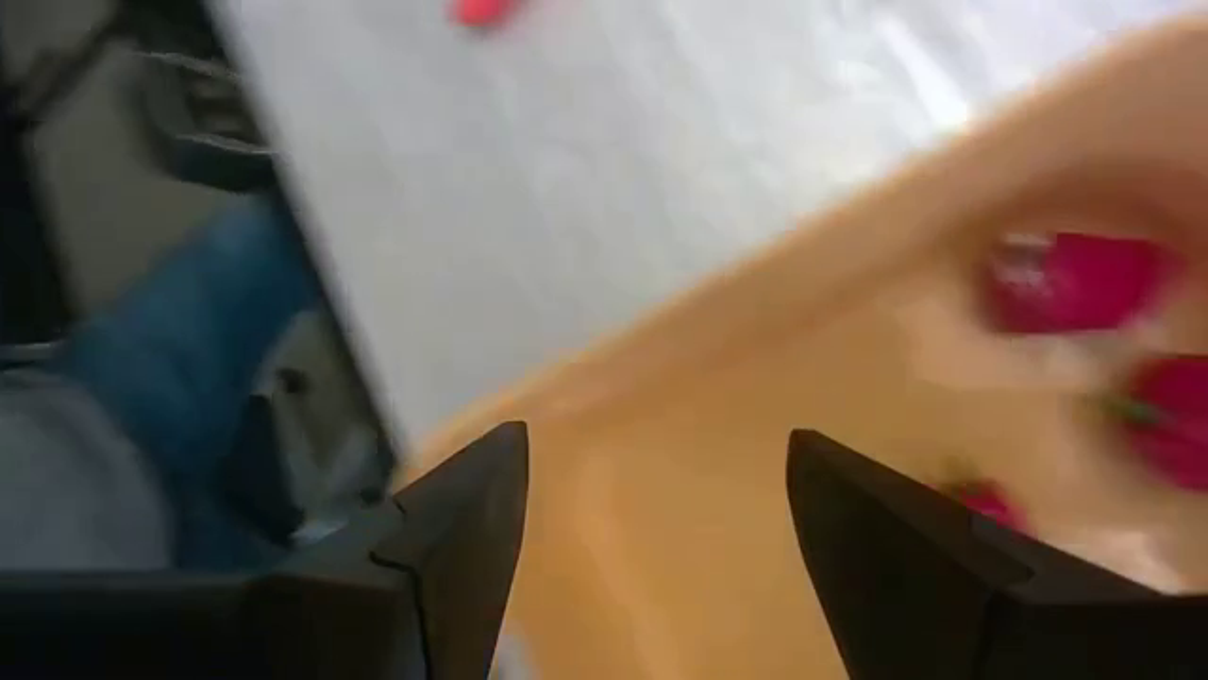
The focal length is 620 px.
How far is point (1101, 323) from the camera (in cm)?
14.6
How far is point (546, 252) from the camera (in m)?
0.227
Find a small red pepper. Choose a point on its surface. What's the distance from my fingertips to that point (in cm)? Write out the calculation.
Where the fingertips would meet: at (665, 447), depth ~ 10.9 cm
Small red pepper: at (1071, 282), depth ~ 14.0 cm
Forward = object depth - fingertip depth = 14.0 - 10.9 = 3.1 cm
Right of the fingertips ~ 9.7 cm
Down from the fingertips ~ -3.2 cm
Distance = sqrt(forward**2 + right**2 + down**2) = sqrt(3.1**2 + 9.7**2 + (-3.2)**2) = 10.7 cm
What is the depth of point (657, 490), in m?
0.207
